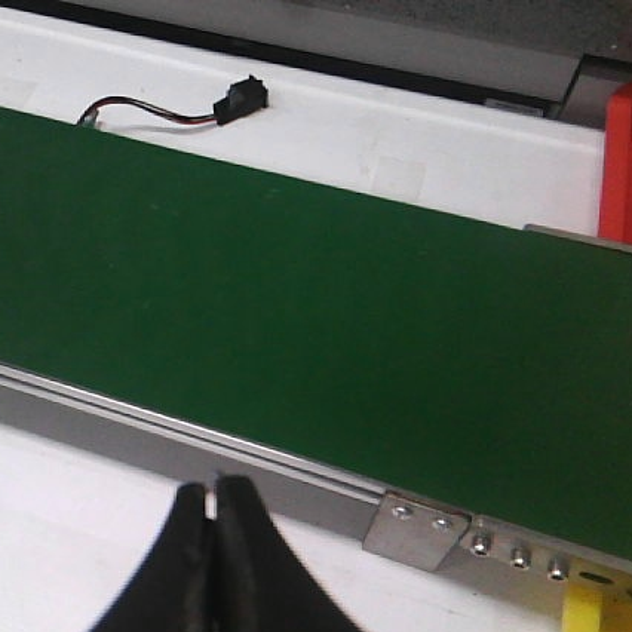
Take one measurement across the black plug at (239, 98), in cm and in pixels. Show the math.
Physical span ≈ 4.0 cm
Edges: (214, 110), (266, 87)
Apparent span = sqrt((266 - 214)^2 + (110 - 87)^2) = 57 px
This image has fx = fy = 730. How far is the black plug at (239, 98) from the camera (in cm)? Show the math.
Distance = focal length * physical span / apparent span = 730 * 4.0 / 57 = 51.2 cm
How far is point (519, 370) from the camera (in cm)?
31.4
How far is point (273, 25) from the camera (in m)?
0.52
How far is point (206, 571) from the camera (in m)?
0.09
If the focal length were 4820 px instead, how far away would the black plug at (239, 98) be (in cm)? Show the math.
Distance = focal length * physical span / apparent span = 4820 * 4.0 / 57 = 338.2 cm
